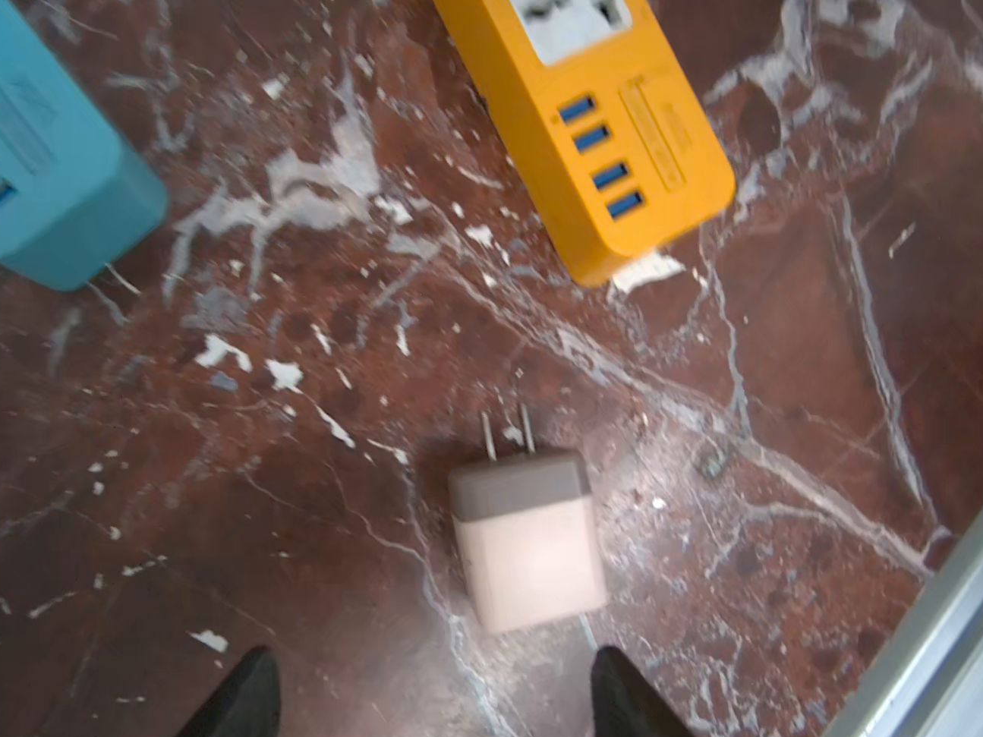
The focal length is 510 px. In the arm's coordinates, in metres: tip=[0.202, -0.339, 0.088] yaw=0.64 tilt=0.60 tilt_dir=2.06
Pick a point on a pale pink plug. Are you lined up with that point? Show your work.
Pale pink plug: at (525, 541)
Spot straight below the gripper: (412, 575)
Error right in the image ≈ 0.032 m
Error up in the image ≈ 0.013 m
Image right, in the arm's axes = (cos(yaw), sin(yaw)) = (cos(0.64), sin(0.64)) = (0.802, 0.597)
Image up, in the arm's axes = (-sin(yaw), cos(yaw)) = (-0.597, 0.802)
Move = error right × image right + error up × image up = 0.032 × (0.802, 0.597) + 0.013 × (-0.597, 0.802) = (0.018, 0.030) m
Goal = tip + move = (0.202, -0.339) + (0.018, 0.030) = (0.220, -0.309) m
Length of the move = √(0.018² + 0.030²) = 0.035 m
Lined up (within 0.02 m)? 0.035 ≥ 0.02, so no
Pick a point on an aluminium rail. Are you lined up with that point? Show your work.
Aluminium rail: at (971, 642)
Spot straight below the gripper: (412, 575)
Error right in the image ≈ 0.207 m
Error up in the image ≈ -0.027 m
Image right, in the arm's axes = (cos(yaw), sin(yaw)) = (cos(0.64), sin(0.64)) = (0.802, 0.597)
Image up, in the arm's axes = (-sin(yaw), cos(yaw)) = (-0.597, 0.802)
Move = error right × image right + error up × image up = 0.207 × (0.802, 0.597) + (-0.027) × (-0.597, 0.802) = (0.182, 0.102) m
Goal = tip + move = (0.202, -0.339) + (0.182, 0.102) = (0.384, -0.237) m
Length of the move = √(0.182² + 0.102²) = 0.209 m
Lined up (within 0.02 m)? 0.209 ≥ 0.02, so no
